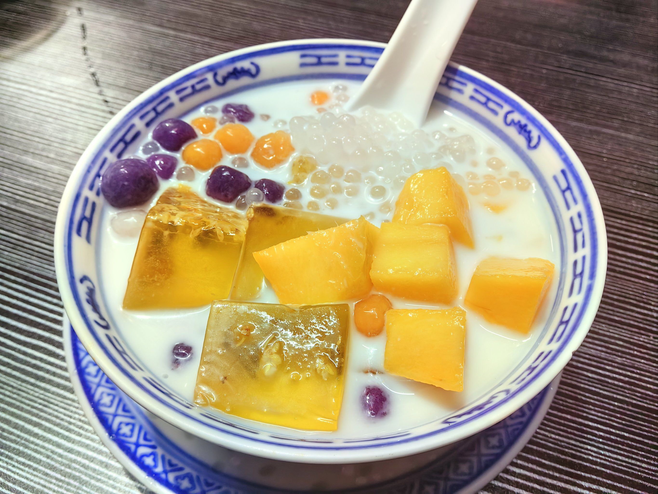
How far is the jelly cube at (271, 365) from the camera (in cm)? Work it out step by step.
Edge pixels: (198, 367), (346, 366)
Actual span ≈ 3.5 cm
Span in the image = √((346 - 198)² + (367 - 366)²) = 148 px
Focal length ≈ 510 px
Distance = focal length × actual span / span in the image = 510 × 3.5 / 148 = 12.1 cm
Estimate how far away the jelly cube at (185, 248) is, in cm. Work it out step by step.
Edge pixels: (185, 185), (153, 309)
Actual span ≈ 3.6 cm
Span in the image = √((185 - 153)² + (309 - 185)²) = 128 px
Distance = focal length × actual span / span in the image = 510 × 3.6 / 128 = 14.3 cm
